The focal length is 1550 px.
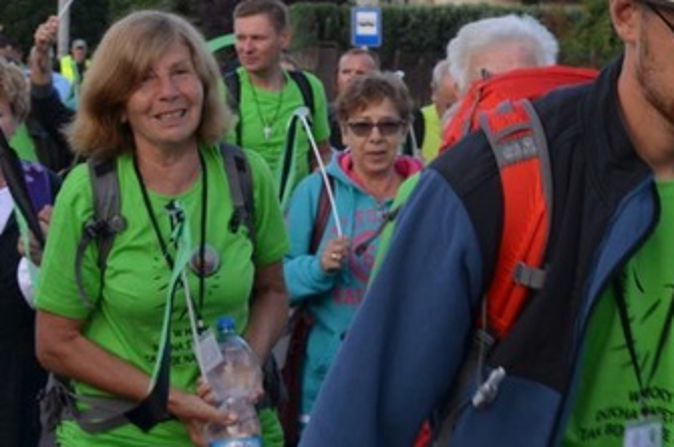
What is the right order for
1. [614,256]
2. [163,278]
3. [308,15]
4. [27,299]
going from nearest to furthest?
1. [614,256]
2. [163,278]
3. [27,299]
4. [308,15]

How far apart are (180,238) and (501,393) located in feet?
6.09

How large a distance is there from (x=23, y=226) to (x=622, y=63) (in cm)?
280

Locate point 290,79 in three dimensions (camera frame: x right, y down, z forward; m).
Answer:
(-0.23, -0.72, 7.82)

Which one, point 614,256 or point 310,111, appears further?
point 310,111

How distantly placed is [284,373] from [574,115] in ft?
11.3

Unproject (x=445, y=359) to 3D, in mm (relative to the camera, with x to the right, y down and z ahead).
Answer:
(164, 204, 2341)

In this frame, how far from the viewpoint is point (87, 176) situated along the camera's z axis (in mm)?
4094

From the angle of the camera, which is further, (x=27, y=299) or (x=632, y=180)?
(x=27, y=299)

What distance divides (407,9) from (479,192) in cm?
3857

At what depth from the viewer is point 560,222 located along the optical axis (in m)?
2.32

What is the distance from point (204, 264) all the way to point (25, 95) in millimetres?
1717

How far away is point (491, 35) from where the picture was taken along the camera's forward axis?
4.34m

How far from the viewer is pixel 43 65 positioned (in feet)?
23.8

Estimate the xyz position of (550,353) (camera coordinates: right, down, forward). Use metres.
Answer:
(0.32, 0.19, 2.31)

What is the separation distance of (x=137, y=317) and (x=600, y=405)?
6.16 feet

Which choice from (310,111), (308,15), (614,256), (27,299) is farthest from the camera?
(308,15)

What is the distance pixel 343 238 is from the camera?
5.36 meters

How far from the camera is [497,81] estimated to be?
2569mm

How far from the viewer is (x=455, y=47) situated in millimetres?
4644

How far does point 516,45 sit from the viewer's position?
14.0ft

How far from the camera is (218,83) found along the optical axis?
4257 millimetres

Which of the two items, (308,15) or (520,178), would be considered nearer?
(520,178)
